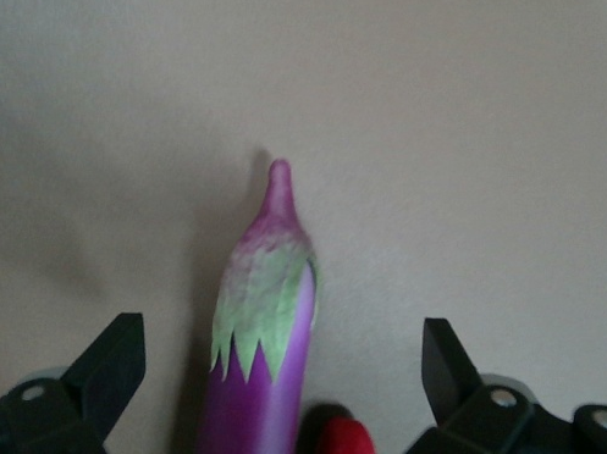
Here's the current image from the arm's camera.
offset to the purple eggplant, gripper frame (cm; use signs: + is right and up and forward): [-0.6, 1.4, -0.4]
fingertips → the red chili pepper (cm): 6.0
